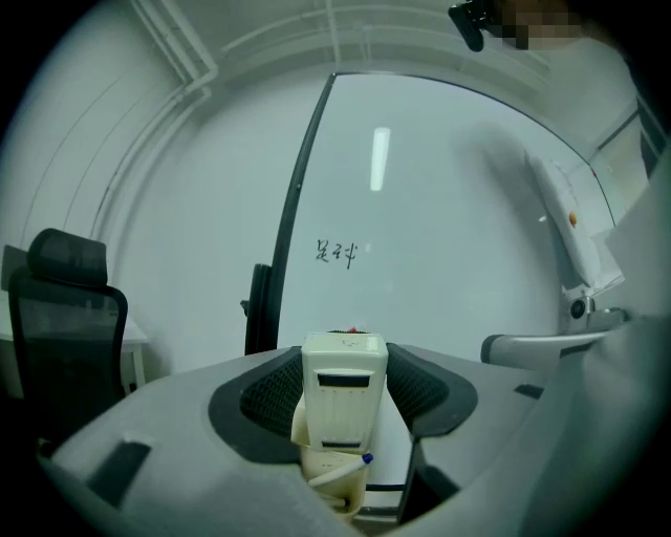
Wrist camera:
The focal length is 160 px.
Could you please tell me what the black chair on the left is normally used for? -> It is normally used for sitting on, for example at a desk.
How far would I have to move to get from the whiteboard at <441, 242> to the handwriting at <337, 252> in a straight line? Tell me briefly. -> Somewhere around 0.125 metres.
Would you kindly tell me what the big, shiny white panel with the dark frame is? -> A whiteboard
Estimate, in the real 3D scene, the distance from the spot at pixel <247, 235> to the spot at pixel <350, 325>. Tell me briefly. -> Roughly 0.593 metres in a straight line.
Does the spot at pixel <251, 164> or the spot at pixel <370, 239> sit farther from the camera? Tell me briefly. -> That's the spot at pixel <251, 164>.
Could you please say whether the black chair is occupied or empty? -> Empty
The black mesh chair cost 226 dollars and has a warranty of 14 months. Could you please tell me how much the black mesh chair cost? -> 226 dollars
